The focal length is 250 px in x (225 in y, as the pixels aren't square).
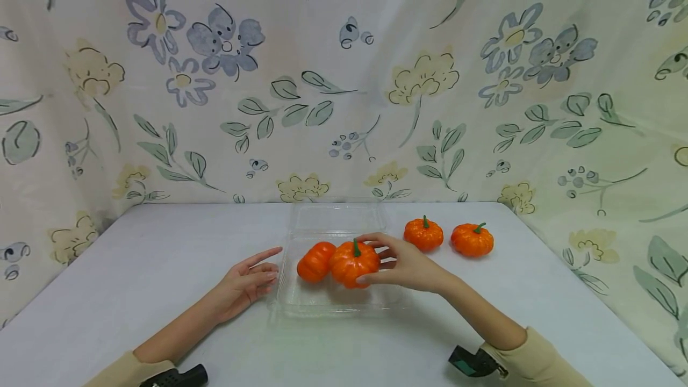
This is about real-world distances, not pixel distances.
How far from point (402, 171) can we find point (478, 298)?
377mm

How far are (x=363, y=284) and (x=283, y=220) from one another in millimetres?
308

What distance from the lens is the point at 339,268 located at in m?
0.387

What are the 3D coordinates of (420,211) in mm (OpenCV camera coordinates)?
(203, 52, 675)

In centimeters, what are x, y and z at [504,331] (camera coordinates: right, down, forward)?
(19.4, 18.6, 30.4)

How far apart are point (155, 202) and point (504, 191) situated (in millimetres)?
939

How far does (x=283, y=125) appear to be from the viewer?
0.538 meters

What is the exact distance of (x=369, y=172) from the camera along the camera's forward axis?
0.619 meters

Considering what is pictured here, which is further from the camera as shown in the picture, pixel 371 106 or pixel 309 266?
pixel 371 106

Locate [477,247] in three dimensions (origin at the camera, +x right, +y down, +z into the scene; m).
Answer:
(0.273, 0.123, 0.516)

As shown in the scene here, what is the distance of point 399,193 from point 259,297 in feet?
1.411

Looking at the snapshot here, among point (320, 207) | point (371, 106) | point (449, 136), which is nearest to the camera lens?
point (371, 106)

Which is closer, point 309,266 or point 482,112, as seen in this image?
point 309,266

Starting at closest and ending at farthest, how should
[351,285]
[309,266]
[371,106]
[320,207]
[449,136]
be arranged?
[351,285] → [309,266] → [371,106] → [449,136] → [320,207]

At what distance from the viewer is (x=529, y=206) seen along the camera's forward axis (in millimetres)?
641

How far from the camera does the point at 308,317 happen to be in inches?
16.33

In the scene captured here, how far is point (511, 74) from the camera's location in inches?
19.80

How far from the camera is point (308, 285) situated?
0.463 meters

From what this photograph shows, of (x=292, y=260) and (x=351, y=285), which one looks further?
(x=292, y=260)

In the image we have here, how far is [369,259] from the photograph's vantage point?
399mm

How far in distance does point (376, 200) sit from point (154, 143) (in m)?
0.530

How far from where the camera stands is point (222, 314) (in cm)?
38.4

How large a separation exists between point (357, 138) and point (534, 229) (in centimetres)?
51.2
